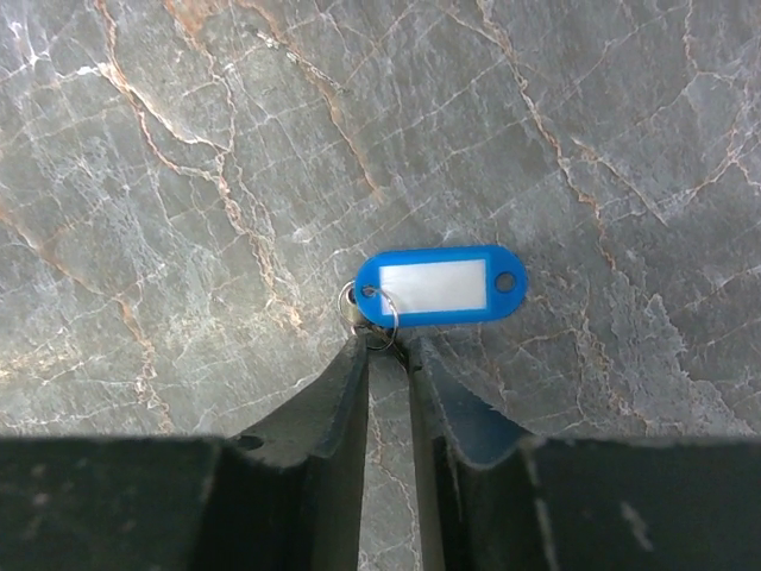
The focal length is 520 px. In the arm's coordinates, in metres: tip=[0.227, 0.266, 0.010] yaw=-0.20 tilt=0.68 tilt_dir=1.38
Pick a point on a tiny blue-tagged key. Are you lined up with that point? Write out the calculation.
Tiny blue-tagged key: at (450, 286)
Where the gripper would land if lowered straight down: (388, 340)
Gap right in the picture ≈ 0.018 m
Gap up in the picture ≈ 0.018 m
Picture right, in the arm's axes = (cos(yaw), sin(yaw)) = (cos(-0.20), sin(-0.20)) = (0.980, -0.199)
Picture up, in the arm's axes = (-sin(yaw), cos(yaw)) = (0.199, 0.980)
Move = gap right * picture right + gap up * picture up = 0.018 * (0.980, -0.199) + 0.018 * (0.199, 0.980) = (0.021, 0.014) m
Goal = tip + move = (0.227, 0.266) + (0.021, 0.014) = (0.248, 0.280) m
Distance to move = sqrt(0.021^2 + 0.014^2) = 0.025 m
Lined up (within 0.02 m)? 0.025 >= 0.02, so no
